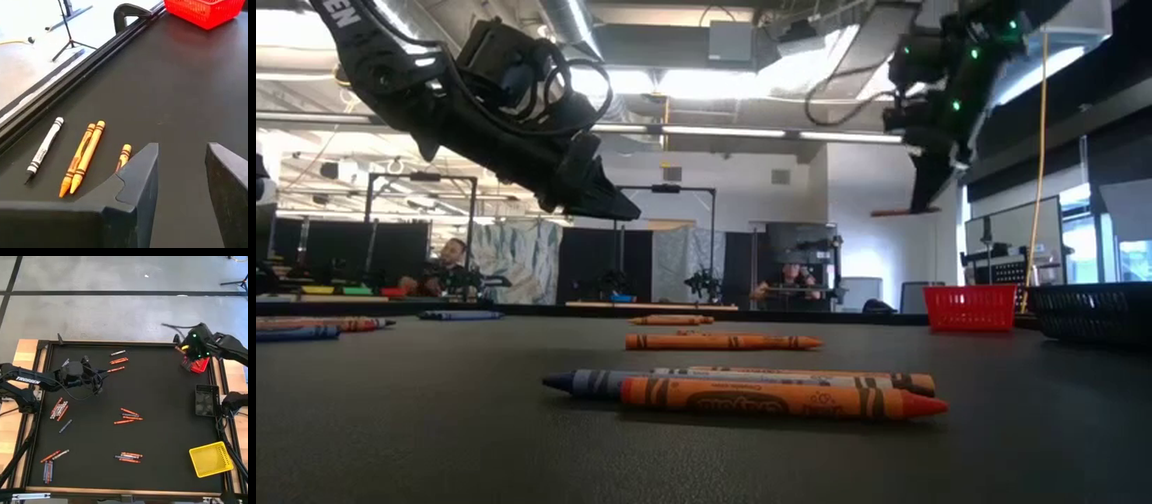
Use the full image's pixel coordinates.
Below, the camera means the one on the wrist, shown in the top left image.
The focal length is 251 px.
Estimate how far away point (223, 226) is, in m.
0.082
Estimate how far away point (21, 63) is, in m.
2.161
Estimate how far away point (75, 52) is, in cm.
221.8
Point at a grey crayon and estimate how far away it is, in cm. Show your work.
Location: (42, 152)
Endpoints: (25, 181), (61, 118)
Span in pixels = sqrt((61 - 25)**2 + (181 - 118)**2) = 73 px
True span ~ 8.3 cm
Depth = focal length * true span / span in pixels = 251 * 8.3 / 73 = 28.5 cm
